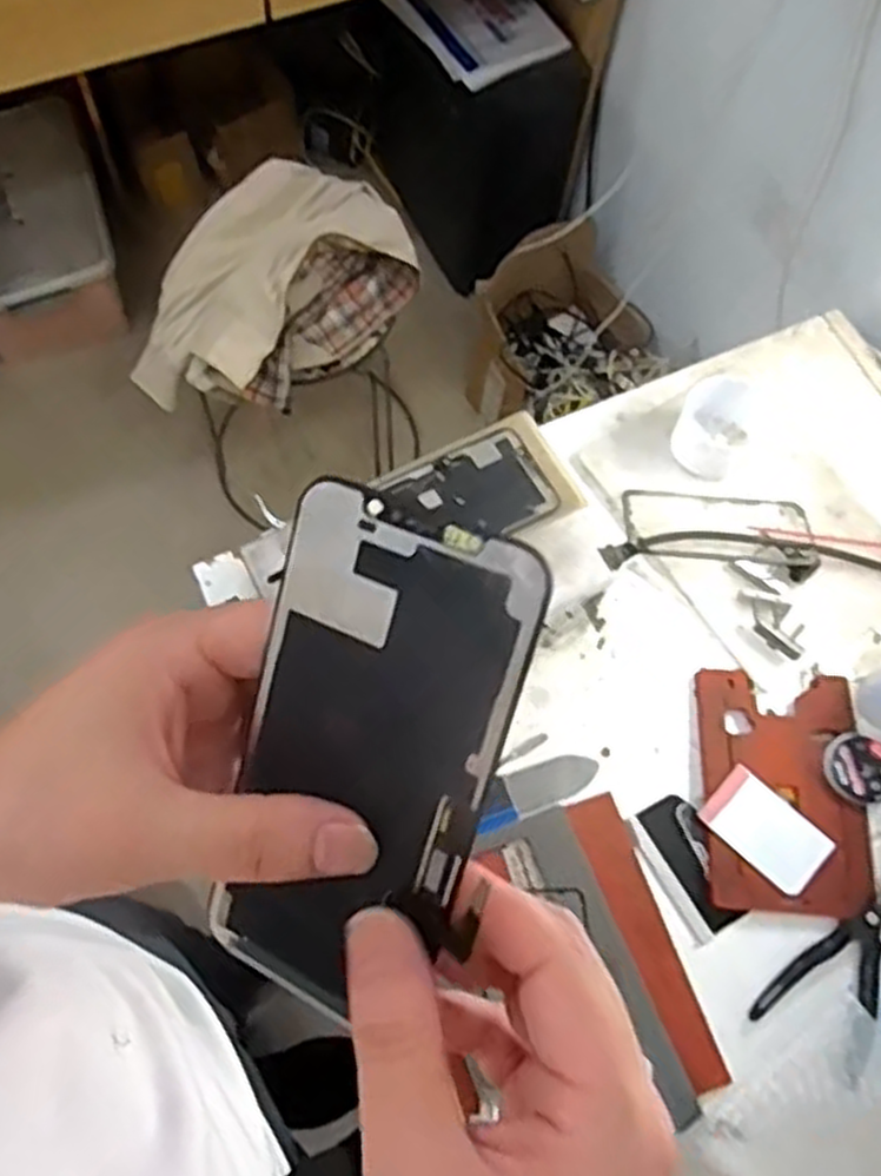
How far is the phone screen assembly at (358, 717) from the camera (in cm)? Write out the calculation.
Endpoints: (449, 524), (338, 1019)
Actual size: about 13.1 cm
Size in pixels = sqrt((449 - 338)^2 + (1019 - 524)^2) = 507 px
Focal length: about 920 px
Distance = focal length * actual size / size in pixels = 920 * 13.1 / 507 = 23.8 cm
